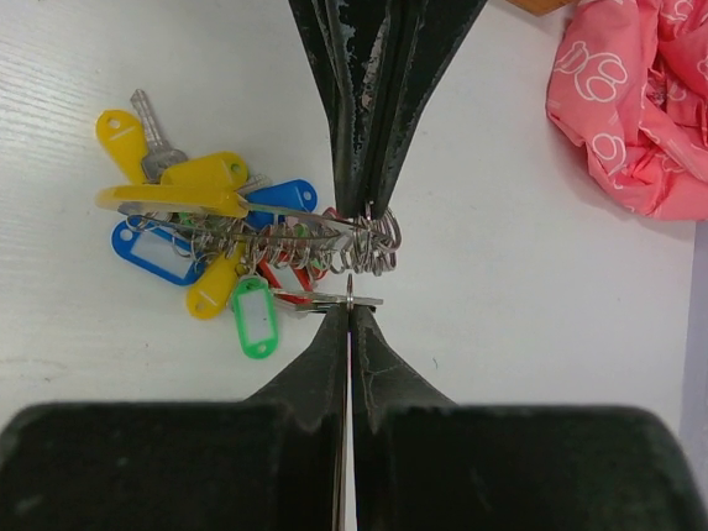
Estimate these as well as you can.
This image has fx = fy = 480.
Query: Please determine whether the spot at <204, 503> is closer to the camera than the spot at <194, 257>.
Result: Yes.
Query: ok so the spot at <29, 251> and the spot at <208, 3>, which one is further away from the camera in this shot
Result: The spot at <208, 3>.
Query: At what distance from the camera does the spot at <349, 48> appear? A rough figure will do.
Result: Roughly 10 centimeters.
Query: Looking at this photo, what's the depth of the spot at <430, 83>? A rough figure will do.
Result: Roughly 11 centimeters.
Query: Please report the distance between the lens and the spot at <602, 390>. A rough figure will do.
Result: Roughly 47 centimeters.
